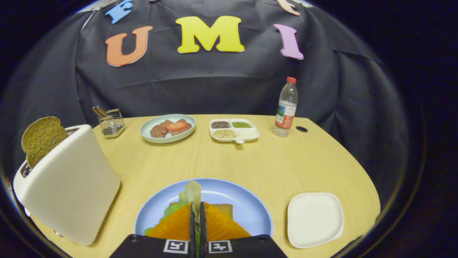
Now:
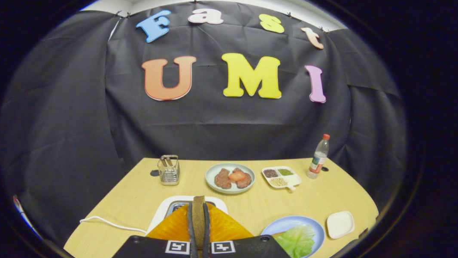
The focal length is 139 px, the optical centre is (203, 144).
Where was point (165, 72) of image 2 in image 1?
[124, 42]
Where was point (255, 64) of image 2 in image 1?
[211, 23]
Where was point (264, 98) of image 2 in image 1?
[223, 52]
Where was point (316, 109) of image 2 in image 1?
[292, 67]
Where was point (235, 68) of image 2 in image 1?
[189, 28]
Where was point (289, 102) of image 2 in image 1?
[256, 56]
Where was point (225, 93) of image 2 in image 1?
[179, 50]
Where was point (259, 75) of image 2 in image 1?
[217, 31]
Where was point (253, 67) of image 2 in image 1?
[209, 25]
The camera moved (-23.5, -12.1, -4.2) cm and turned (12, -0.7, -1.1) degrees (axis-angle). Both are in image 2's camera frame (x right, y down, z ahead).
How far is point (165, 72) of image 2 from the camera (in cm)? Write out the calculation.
Same point in image 1: (124, 42)
Lens distortion: too large to triangulate
Estimated depth: about 65.9 cm
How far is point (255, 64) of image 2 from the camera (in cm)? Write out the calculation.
Same point in image 1: (211, 23)
Lens distortion: too large to triangulate
Estimated depth: about 63.2 cm
